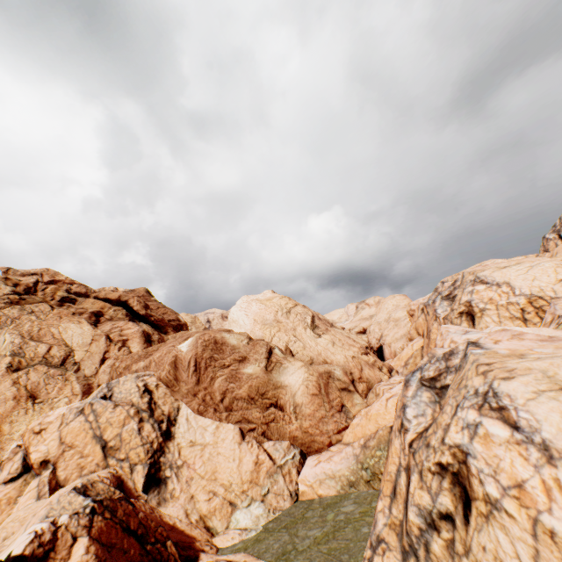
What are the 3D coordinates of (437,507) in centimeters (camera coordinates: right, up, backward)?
(477, -688, -855)

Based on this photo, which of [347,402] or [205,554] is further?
[347,402]

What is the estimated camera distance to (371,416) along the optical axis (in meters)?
22.9

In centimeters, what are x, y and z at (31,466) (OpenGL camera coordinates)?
(-1817, -1351, -2044)

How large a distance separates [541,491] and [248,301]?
3577cm

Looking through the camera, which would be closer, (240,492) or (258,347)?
(240,492)

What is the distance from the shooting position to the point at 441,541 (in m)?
8.32

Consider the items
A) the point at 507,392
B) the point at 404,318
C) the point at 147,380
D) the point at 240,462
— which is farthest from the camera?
the point at 404,318

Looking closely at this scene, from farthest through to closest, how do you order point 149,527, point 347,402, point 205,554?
1. point 347,402
2. point 205,554
3. point 149,527

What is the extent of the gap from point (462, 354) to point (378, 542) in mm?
7894

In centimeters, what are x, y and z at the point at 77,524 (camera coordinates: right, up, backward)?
(-755, -905, -1044)

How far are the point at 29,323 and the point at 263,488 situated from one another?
2991cm

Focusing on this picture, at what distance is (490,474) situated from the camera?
7.29 metres

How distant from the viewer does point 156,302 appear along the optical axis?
51.2 meters

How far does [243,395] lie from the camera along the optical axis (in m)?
23.9

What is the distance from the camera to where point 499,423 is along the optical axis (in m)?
7.66

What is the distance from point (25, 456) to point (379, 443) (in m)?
25.7

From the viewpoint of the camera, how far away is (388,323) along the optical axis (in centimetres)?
6562

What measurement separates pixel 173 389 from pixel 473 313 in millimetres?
30254

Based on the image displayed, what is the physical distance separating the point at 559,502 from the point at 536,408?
1.93 m

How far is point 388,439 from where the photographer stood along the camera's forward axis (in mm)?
17562

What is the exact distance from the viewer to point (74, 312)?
36.2 metres
